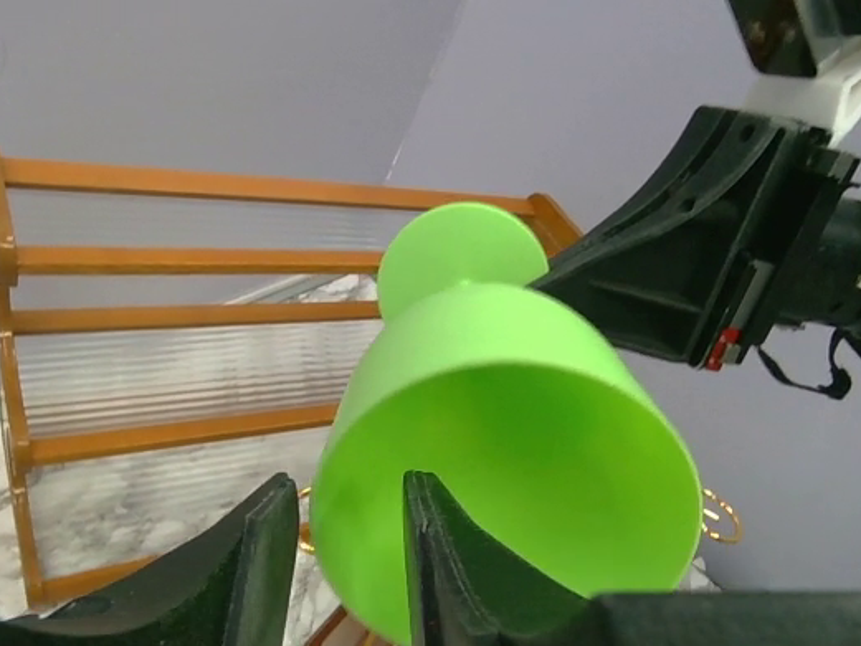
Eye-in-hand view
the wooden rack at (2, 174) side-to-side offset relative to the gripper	left by 216 mm
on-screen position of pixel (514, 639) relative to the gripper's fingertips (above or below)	below
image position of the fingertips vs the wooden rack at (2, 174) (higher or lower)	lower
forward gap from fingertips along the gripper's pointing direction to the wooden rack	271 mm
